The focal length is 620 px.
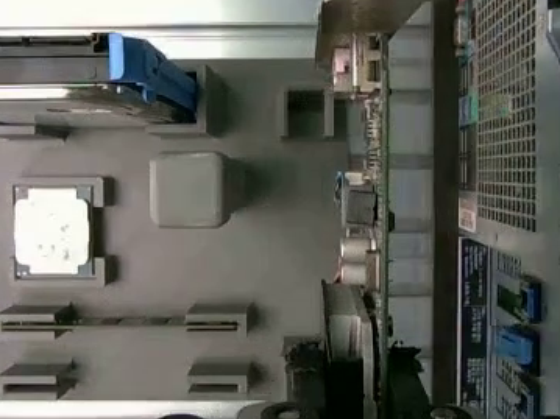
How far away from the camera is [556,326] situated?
0.211m

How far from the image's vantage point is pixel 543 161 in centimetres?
21.9

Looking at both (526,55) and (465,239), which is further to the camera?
(465,239)

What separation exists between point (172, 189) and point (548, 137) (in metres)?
0.140

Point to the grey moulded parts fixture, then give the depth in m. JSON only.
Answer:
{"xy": [261, 276], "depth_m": 0.375}

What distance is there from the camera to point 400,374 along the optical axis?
0.452 feet

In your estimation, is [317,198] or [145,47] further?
[317,198]

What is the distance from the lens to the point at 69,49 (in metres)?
0.224

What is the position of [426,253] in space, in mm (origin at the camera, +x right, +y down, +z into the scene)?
(90, 27, 373)

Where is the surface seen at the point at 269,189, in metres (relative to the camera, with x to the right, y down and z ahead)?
(-0.006, -0.012, 0.373)

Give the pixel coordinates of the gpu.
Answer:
(359,214)

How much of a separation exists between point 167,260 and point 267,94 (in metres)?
0.117

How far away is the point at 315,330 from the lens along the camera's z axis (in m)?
0.376

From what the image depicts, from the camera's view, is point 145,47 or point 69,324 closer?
point 145,47

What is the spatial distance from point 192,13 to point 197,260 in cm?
15.1

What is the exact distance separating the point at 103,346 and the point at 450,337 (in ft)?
0.685

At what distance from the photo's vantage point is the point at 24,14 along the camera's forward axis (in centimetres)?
38.1

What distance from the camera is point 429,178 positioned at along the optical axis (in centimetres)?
37.0

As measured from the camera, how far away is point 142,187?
14.78 inches
